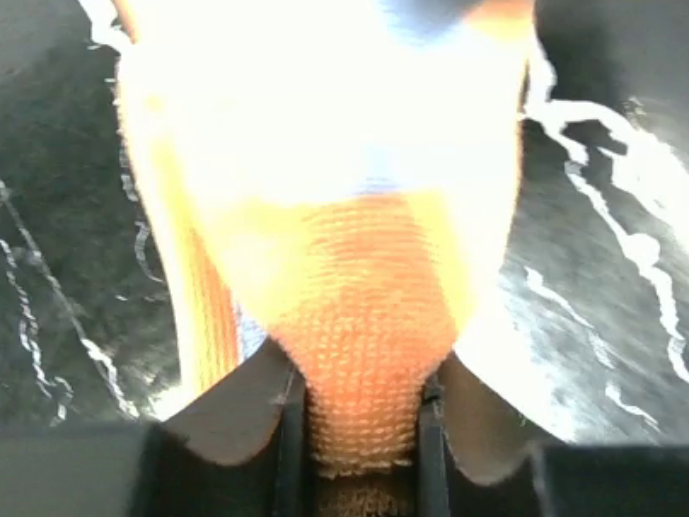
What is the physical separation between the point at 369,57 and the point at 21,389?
12.3cm

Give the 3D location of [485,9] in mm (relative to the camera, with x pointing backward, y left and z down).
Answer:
(-109, -24, -42)

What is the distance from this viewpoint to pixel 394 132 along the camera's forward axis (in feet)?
0.31

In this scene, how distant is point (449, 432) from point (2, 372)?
127 millimetres

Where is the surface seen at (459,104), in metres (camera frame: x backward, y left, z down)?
(-0.101, -0.018, -0.024)

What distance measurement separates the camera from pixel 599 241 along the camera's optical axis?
158mm

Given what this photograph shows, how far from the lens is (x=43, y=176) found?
165 millimetres

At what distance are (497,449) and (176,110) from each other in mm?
70

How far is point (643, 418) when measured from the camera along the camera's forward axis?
0.516 ft

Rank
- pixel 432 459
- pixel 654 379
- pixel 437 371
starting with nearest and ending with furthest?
pixel 432 459, pixel 437 371, pixel 654 379

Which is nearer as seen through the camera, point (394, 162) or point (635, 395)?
point (394, 162)

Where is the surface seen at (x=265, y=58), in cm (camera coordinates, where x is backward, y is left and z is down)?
(-9.5, 1.1, -2.9)

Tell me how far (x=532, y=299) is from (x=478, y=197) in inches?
2.49

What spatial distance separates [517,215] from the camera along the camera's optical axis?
159mm

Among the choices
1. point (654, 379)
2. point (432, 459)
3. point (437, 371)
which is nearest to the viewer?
point (432, 459)

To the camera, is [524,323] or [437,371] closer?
[437,371]

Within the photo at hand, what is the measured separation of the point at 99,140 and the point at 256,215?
84 mm

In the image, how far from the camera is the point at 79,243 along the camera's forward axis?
0.538 ft

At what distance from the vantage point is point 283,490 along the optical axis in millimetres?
71

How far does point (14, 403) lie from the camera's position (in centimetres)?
16.4

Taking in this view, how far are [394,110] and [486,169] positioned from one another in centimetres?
2.0

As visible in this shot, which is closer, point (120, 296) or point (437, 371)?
point (437, 371)

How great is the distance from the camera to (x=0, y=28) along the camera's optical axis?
165 millimetres
